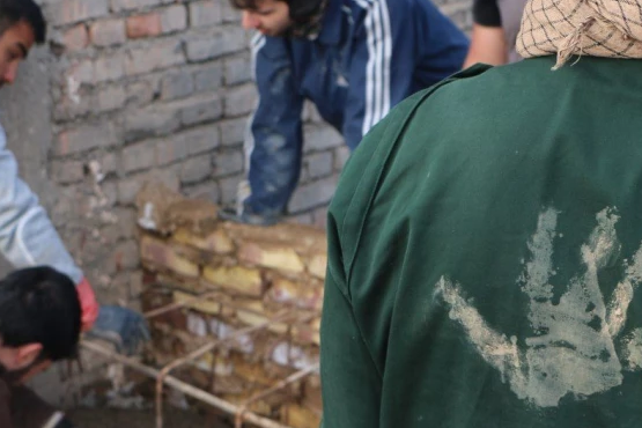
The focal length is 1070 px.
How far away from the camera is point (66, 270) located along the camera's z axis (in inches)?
124

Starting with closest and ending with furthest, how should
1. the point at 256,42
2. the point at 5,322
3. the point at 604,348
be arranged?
the point at 604,348 < the point at 5,322 < the point at 256,42

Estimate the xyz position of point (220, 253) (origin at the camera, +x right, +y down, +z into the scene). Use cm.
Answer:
(-35, 14, 374)

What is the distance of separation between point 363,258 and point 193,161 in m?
2.83

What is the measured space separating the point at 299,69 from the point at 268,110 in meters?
0.20

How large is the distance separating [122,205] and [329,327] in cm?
264

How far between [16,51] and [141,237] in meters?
0.99

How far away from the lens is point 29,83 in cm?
350

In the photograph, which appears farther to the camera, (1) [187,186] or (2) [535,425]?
(1) [187,186]

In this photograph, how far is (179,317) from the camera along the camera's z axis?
394 centimetres

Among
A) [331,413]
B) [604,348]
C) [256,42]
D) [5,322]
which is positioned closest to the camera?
[604,348]

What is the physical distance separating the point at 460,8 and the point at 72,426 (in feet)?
8.38

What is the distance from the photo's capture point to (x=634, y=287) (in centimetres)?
110

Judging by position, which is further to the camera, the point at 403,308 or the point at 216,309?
the point at 216,309

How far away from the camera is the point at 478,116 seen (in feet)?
3.83

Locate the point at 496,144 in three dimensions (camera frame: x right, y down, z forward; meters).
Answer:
(0.19, -0.08, 1.15)

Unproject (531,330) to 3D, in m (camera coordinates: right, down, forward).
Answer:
(0.23, 0.13, 1.16)

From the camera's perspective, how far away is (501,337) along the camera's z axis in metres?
1.18

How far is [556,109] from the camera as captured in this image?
1.13 metres

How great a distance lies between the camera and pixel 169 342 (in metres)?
4.01

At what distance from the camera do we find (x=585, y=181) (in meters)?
1.10

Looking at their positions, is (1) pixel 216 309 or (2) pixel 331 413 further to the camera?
(1) pixel 216 309

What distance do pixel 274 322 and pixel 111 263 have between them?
759 mm
